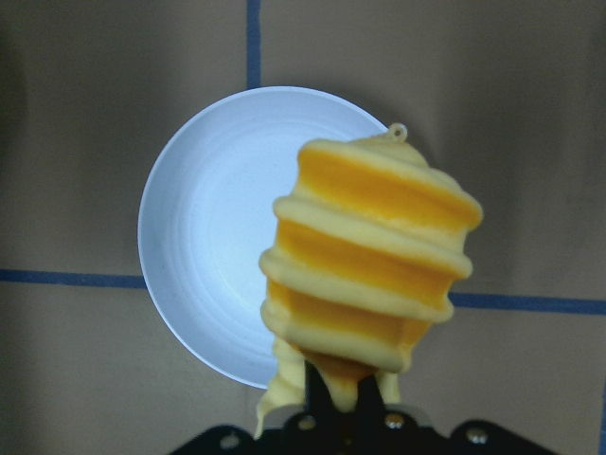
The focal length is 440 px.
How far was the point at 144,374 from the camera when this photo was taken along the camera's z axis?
0.340 meters

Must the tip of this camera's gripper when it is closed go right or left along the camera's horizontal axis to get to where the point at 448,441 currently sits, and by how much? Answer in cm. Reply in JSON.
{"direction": "right", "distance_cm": 2.4}

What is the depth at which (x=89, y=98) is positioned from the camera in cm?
31.9

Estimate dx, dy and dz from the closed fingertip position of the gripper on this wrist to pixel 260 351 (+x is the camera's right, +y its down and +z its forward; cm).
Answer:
(-4.3, 2.9, 15.0)

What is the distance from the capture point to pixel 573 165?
27.1cm

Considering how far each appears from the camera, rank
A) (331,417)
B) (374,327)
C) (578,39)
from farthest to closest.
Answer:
(578,39)
(374,327)
(331,417)

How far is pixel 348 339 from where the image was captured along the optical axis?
14.0 centimetres

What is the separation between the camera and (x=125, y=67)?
0.312 m

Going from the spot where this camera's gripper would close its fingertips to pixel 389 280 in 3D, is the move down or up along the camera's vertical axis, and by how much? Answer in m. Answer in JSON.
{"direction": "up", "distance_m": 0.041}

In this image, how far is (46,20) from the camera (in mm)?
317

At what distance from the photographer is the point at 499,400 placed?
29.6 centimetres

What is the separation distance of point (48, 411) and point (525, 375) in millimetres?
366

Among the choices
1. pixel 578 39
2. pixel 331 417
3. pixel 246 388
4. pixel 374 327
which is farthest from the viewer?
pixel 246 388

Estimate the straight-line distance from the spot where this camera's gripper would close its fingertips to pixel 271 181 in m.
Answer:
0.173

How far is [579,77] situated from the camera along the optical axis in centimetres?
26.5

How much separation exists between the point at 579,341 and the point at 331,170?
238 millimetres

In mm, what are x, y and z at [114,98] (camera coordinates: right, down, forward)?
(-137, -93, 316)

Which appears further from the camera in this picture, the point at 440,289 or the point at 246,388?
the point at 246,388

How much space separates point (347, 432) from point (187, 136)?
0.715 feet

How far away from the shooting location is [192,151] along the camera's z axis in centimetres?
29.2

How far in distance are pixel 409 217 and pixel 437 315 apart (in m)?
0.034

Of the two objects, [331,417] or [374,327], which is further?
[374,327]

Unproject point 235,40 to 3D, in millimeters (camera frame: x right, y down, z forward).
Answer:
(-47, -126, 297)

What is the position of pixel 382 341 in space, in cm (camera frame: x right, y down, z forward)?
(2.5, 3.7, 14.2)

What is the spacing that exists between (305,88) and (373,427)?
0.684 feet

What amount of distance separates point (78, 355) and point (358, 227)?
1.000 feet

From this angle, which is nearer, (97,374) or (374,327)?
(374,327)
